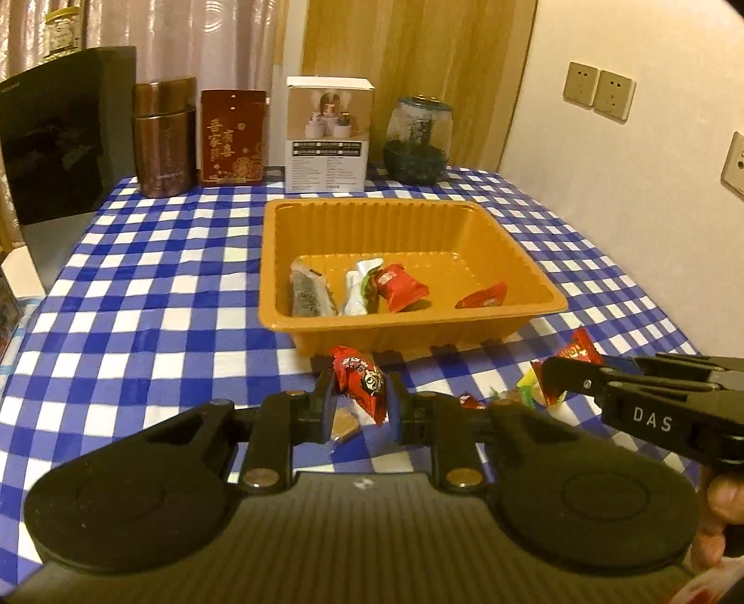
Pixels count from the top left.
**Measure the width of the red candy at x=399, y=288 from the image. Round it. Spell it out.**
four centimetres

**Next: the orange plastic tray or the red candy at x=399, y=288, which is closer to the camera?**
the red candy

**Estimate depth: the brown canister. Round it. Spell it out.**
forty-two centimetres

